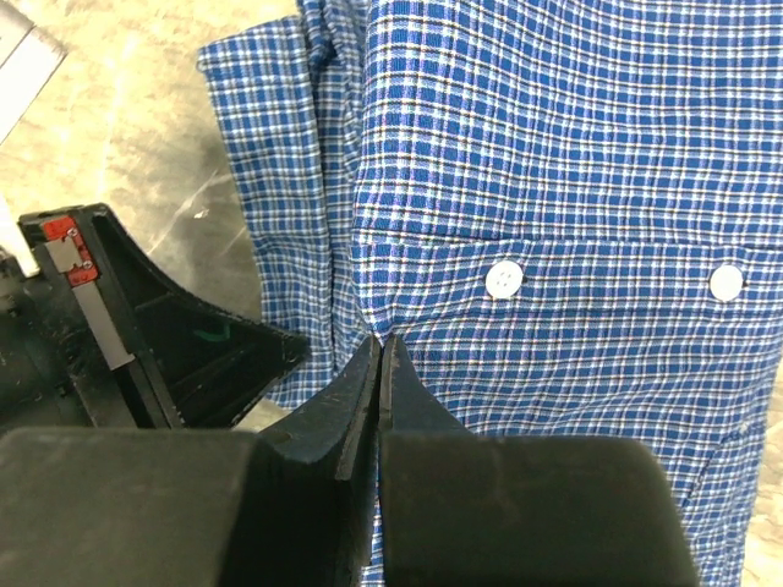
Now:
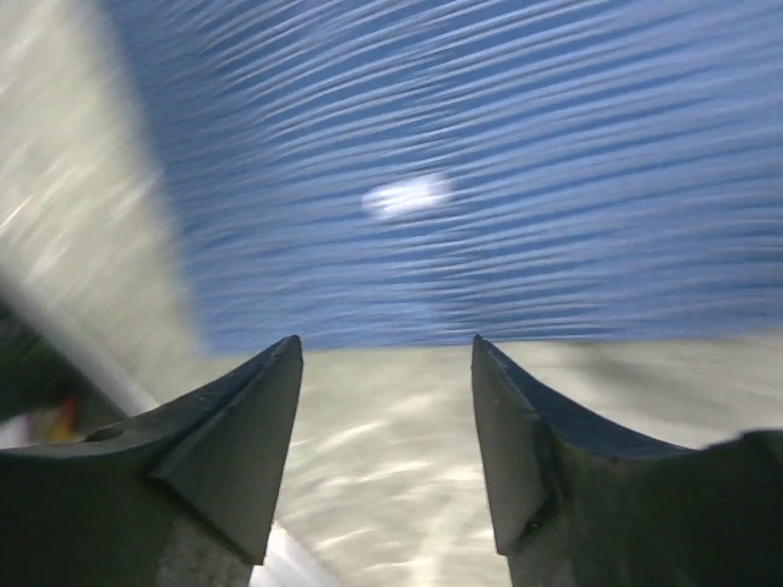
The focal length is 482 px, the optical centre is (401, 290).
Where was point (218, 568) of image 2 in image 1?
on the gripper
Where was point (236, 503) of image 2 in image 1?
on the gripper
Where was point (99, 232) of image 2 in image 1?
hidden
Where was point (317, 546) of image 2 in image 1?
out of view
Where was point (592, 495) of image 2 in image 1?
on the gripper
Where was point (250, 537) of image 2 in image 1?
on the gripper
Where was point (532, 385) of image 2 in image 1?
on the gripper
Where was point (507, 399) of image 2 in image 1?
on the gripper
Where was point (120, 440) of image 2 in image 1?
on the gripper
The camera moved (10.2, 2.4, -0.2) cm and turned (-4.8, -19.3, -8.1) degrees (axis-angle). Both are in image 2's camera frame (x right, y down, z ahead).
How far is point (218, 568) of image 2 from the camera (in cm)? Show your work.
Match in image 1: it moves with the camera, so can't triangulate
Depth by eye: about 8.4 cm
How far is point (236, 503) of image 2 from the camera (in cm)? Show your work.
Match in image 1: it moves with the camera, so can't triangulate
Depth by eye: about 9.3 cm
